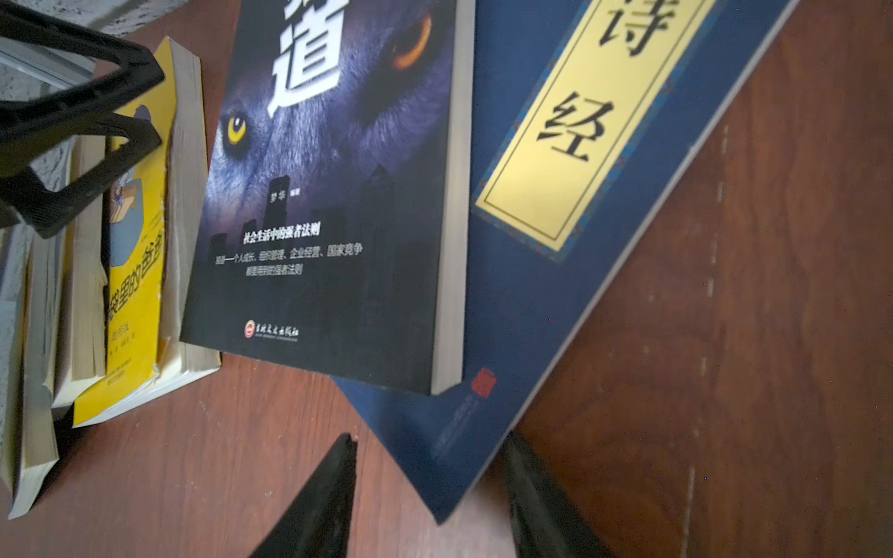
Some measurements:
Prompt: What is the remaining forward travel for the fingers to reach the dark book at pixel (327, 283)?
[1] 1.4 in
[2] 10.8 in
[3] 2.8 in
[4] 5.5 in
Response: [1]

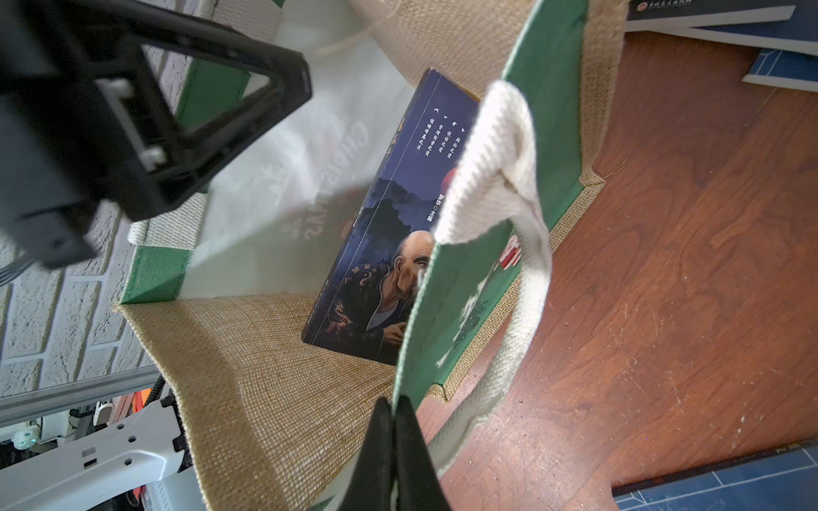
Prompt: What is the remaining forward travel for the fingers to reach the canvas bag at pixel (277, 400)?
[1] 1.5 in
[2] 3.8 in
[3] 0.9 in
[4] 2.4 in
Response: [4]

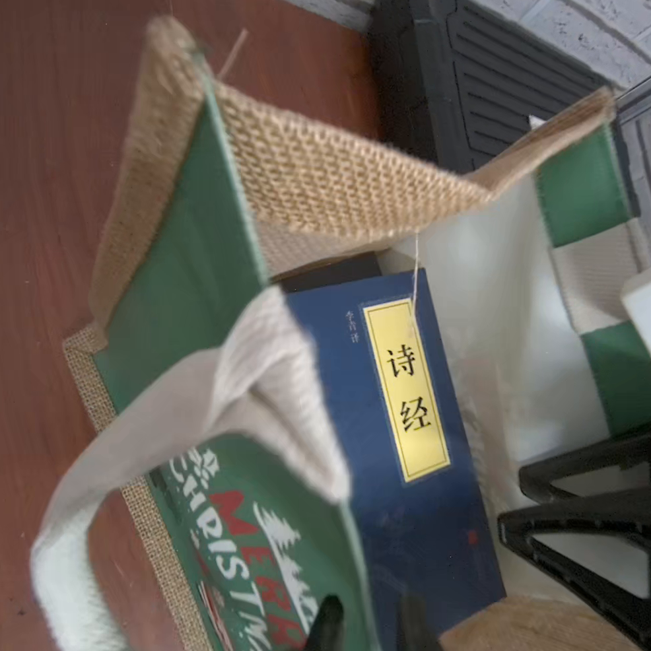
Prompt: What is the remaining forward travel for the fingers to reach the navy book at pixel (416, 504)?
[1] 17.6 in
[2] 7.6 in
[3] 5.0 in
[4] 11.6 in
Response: [3]

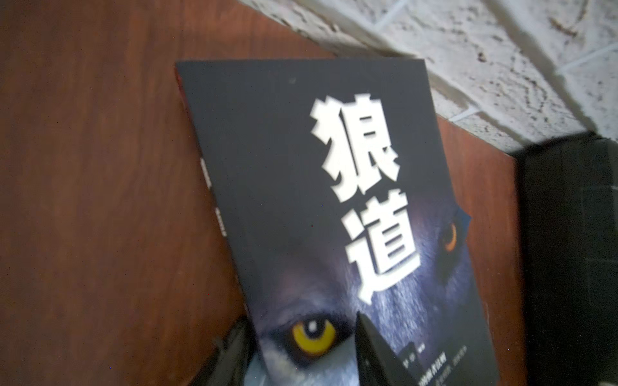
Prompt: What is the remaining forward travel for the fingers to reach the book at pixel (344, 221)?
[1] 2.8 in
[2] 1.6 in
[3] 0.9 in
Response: [3]

